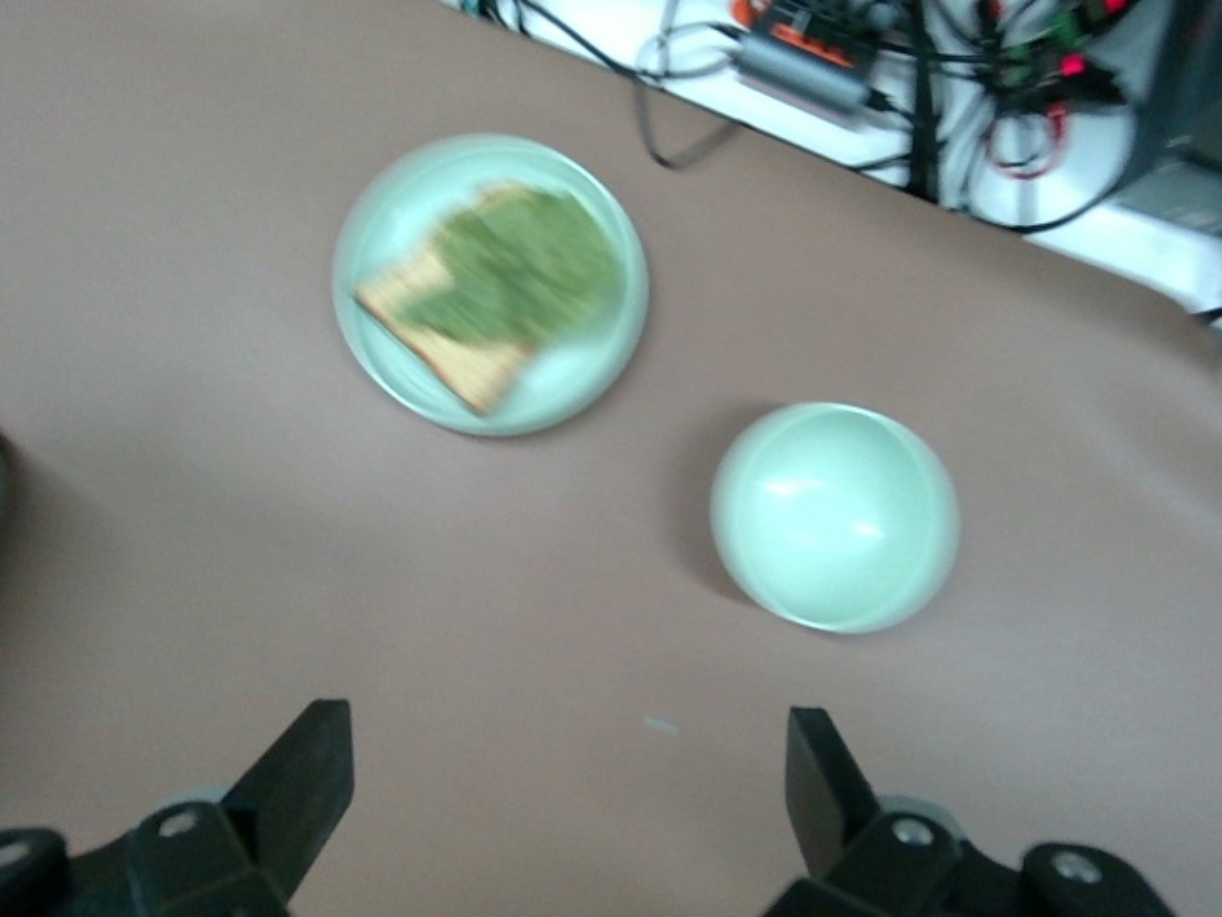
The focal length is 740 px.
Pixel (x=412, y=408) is 2 cm above the tabletop.
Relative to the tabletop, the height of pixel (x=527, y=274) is 3 cm.
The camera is 50 cm above the tabletop.
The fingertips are 33 cm off the tabletop.
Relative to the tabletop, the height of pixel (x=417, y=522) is 0 cm.
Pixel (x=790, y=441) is 3 cm above the tabletop.
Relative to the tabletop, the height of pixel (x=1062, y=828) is 0 cm.
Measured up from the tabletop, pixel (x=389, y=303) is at 3 cm.
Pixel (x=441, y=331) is 3 cm above the tabletop.
